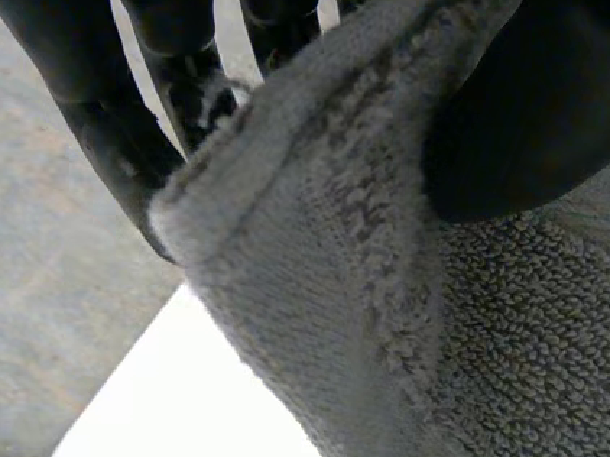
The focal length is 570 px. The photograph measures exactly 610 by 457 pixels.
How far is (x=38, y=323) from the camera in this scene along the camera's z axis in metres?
0.589

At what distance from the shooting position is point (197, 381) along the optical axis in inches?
16.91

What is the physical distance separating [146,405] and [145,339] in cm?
13.2

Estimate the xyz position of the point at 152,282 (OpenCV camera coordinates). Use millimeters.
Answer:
(-164, 59, 625)

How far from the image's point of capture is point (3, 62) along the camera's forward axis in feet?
1.816

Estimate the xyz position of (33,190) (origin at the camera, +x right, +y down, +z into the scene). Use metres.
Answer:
(-0.263, -0.036, 0.575)

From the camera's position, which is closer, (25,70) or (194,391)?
(194,391)

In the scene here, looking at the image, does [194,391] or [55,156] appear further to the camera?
[55,156]

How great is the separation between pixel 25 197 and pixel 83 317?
0.133 meters

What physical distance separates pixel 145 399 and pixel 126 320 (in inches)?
5.91

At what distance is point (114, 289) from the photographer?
0.612 m

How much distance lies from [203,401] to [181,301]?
20.4 cm

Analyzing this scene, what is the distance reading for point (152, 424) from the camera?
44.5 cm

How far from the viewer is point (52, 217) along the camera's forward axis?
0.584 meters

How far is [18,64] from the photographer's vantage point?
21.97 inches

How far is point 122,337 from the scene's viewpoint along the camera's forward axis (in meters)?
0.620

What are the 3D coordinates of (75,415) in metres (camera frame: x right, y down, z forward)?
(-0.243, 0.200, 0.609)

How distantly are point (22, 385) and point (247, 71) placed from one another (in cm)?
40.4

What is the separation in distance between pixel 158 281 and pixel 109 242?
0.065 metres

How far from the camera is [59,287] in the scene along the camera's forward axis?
1.945ft
